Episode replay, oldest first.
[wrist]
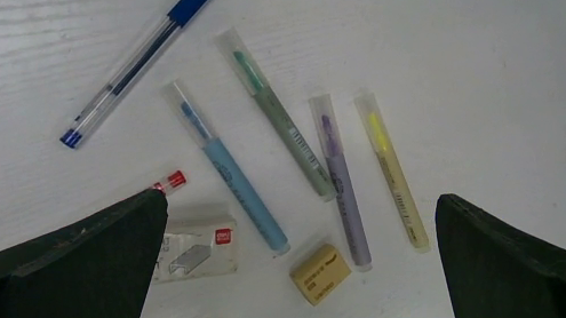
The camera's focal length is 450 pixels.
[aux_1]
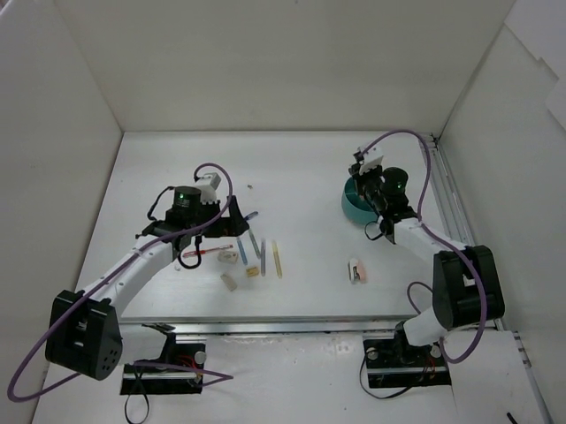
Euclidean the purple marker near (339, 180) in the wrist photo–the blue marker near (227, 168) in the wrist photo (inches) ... 2.9
